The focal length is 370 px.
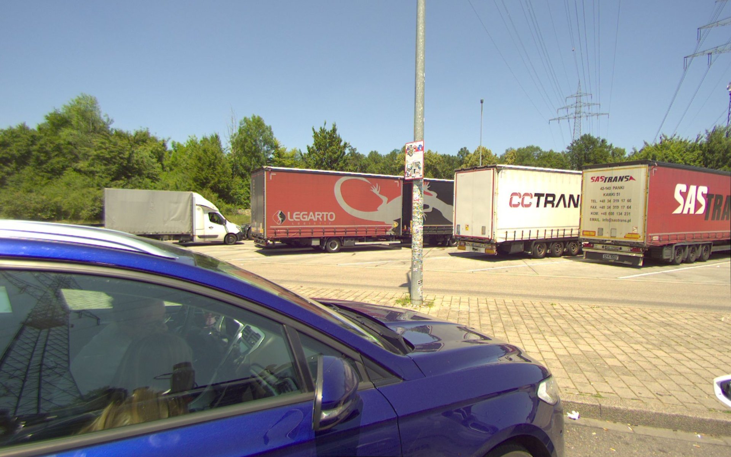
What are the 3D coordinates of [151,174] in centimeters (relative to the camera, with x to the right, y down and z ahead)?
(-2252, -566, 3897)

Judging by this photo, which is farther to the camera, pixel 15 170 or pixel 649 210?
pixel 15 170

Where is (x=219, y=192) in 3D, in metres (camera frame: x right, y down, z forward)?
(-15.08, -3.73, 38.09)

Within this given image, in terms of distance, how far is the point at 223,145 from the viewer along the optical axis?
45357mm

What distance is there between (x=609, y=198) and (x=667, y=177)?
2.42m

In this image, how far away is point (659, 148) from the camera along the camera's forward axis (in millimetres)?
37675

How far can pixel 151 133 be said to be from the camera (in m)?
49.9

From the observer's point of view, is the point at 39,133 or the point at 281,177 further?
the point at 39,133

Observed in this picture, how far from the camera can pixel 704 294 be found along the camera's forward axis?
8.94 metres

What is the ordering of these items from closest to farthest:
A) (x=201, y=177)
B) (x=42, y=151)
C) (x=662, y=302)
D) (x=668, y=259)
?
(x=662, y=302), (x=668, y=259), (x=201, y=177), (x=42, y=151)

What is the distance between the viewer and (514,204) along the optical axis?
54.2ft

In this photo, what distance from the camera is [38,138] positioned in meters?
40.2

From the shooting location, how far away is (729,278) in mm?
11769

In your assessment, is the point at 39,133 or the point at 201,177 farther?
the point at 39,133

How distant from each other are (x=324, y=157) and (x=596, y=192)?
3380cm

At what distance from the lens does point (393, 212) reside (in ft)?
68.7

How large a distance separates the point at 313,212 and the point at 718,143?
40338mm

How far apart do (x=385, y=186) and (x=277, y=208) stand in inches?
241

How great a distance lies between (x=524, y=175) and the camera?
1670cm

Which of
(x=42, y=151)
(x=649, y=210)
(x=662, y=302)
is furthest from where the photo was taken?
(x=42, y=151)

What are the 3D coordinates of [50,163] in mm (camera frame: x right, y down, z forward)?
(-32725, -6731, 38526)

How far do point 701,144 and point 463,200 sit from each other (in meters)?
34.5

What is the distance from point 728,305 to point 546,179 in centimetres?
1084
